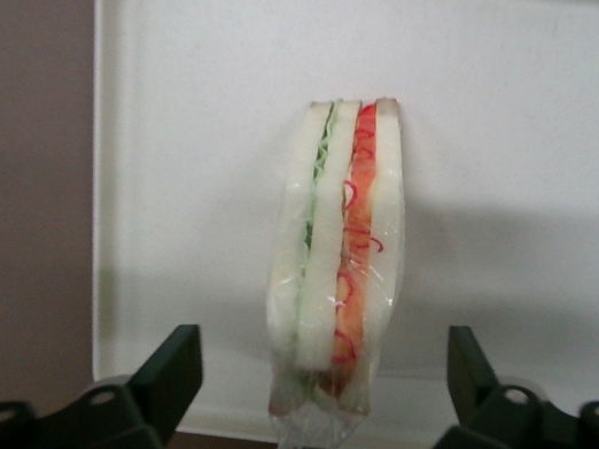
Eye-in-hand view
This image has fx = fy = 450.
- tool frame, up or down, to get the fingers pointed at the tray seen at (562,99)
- It's up in the gripper's frame.
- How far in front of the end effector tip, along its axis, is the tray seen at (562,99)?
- 8.4 centimetres ahead.
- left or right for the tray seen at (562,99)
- Looks like right.
